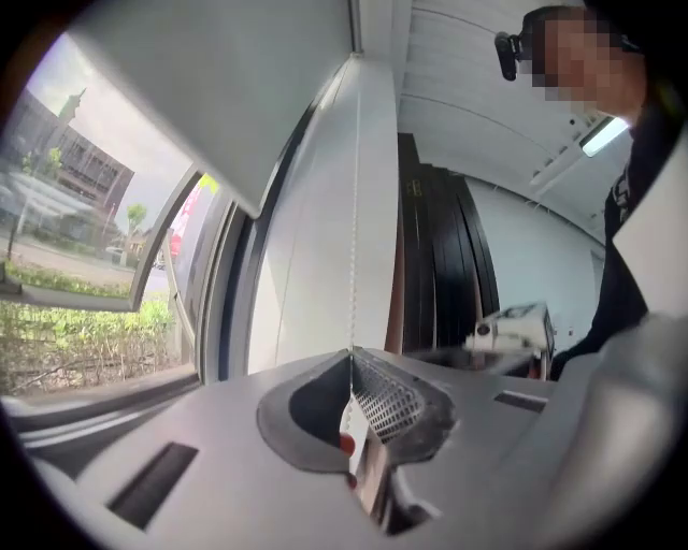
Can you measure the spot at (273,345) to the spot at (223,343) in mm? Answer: roughly 91 mm
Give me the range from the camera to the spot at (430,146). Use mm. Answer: 1205 mm.
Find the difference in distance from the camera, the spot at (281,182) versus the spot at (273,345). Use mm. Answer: 46 mm behind.
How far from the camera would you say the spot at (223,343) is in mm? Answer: The spot at (223,343) sits about 229 mm away.
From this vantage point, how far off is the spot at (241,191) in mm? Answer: Roughly 220 mm.
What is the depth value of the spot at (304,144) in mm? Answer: Looks like 333 mm.
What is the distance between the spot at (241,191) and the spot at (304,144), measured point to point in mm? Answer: The distance is about 230 mm.
